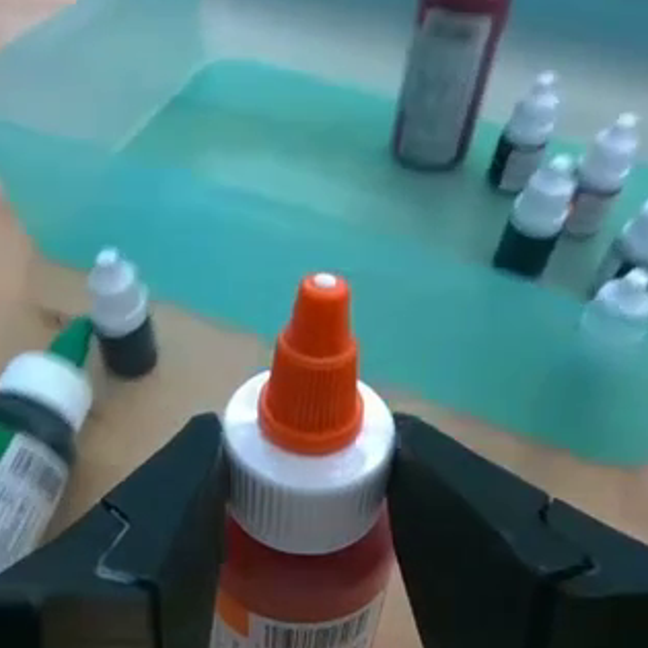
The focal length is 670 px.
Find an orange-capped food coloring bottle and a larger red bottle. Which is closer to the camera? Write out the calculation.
Orange-capped food coloring bottle: at (305, 422), depth ≈ 9.4 cm
Larger red bottle: at (428, 153), depth ≈ 28.9 cm
Depths: 9.4 < 28.9
Answer: orange-capped food coloring bottle
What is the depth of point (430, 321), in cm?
18.9
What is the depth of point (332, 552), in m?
0.099
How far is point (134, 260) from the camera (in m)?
0.237
